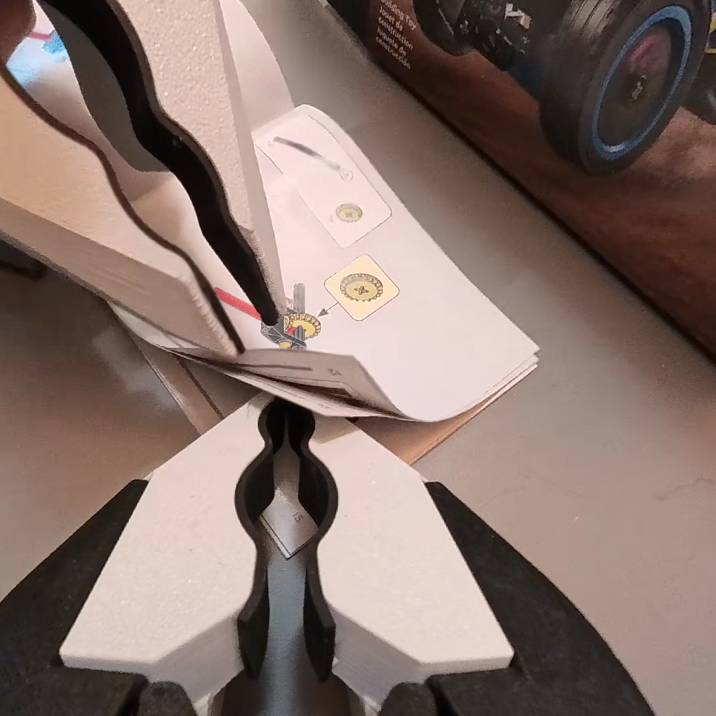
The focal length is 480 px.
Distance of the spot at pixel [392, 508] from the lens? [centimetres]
About 8.7 cm from the camera.

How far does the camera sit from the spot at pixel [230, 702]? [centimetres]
It's about 11.3 cm away.

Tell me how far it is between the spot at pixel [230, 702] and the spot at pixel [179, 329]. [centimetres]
roughly 10.0 cm

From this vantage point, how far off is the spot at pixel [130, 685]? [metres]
Its depth is about 0.051 m.

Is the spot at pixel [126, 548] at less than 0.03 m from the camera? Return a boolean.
False

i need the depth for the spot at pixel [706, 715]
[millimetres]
Somewhere near 132 mm.

